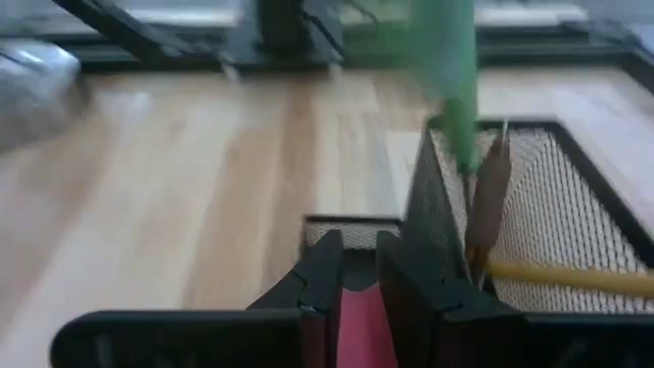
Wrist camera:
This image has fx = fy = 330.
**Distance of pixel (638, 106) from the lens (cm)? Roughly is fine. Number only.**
31

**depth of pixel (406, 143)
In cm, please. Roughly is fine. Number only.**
28

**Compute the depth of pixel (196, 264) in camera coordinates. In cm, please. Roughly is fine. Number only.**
20

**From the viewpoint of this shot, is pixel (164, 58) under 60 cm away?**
yes

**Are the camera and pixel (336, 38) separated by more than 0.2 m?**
yes

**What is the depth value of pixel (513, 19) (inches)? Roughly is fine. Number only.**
17

